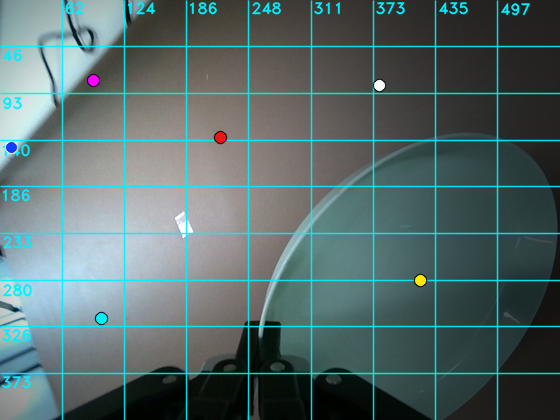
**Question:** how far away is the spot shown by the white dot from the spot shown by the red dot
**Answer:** 19.2 centimeters

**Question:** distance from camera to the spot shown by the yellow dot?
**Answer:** 18.3 centimeters

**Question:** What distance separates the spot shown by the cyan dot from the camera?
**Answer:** 65.1 centimeters

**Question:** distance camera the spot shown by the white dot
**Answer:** 29.4 centimeters

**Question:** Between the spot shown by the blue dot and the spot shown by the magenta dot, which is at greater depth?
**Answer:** the spot shown by the blue dot

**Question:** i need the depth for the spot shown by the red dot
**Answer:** 40.2 centimeters

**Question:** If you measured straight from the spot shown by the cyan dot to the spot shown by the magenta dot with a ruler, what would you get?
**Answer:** 43.3 centimeters

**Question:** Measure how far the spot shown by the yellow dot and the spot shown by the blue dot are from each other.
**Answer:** 86.6 centimeters

